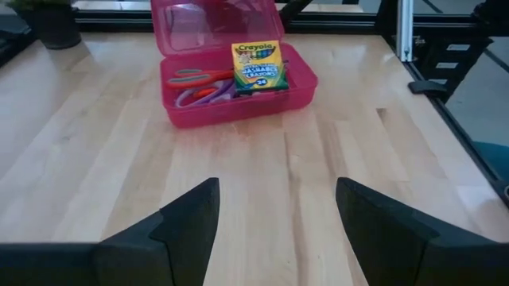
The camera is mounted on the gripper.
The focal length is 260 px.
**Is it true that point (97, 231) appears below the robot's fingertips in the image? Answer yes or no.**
Yes.

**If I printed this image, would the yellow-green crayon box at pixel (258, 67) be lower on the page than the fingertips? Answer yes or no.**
No.

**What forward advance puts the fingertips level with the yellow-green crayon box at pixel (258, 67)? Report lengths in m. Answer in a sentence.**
The along-axis distance from the fingertips to the yellow-green crayon box at pixel (258, 67) works out to 0.284 m.

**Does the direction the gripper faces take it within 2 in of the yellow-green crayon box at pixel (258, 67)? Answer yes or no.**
Yes.

